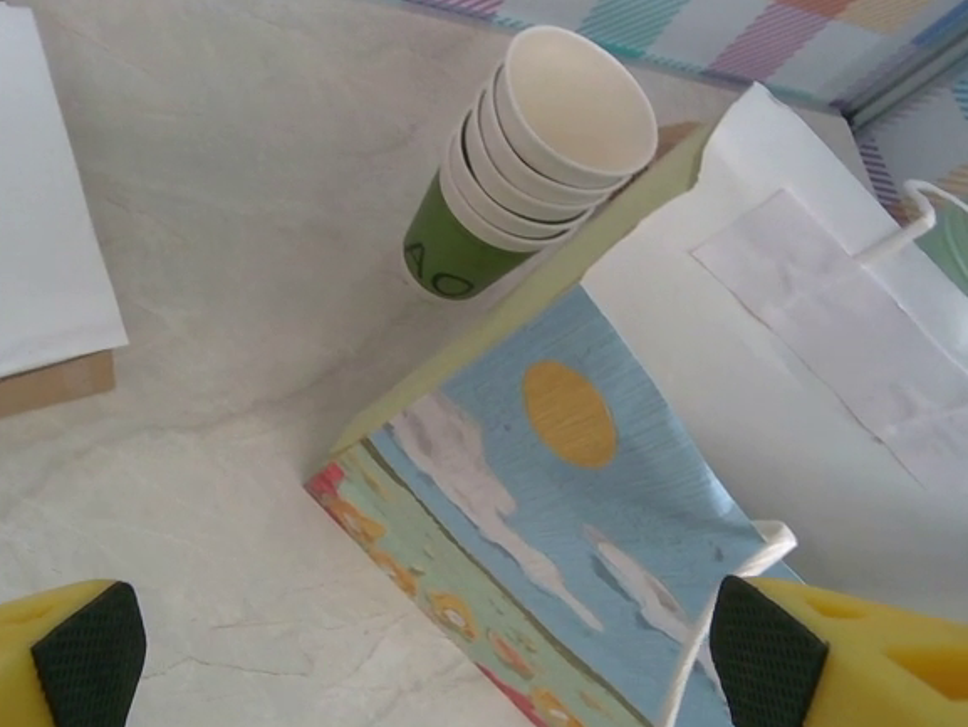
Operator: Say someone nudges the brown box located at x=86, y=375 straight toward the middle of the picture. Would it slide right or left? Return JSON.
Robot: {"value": "right"}
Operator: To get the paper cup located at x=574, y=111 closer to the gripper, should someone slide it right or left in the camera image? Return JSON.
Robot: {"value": "left"}
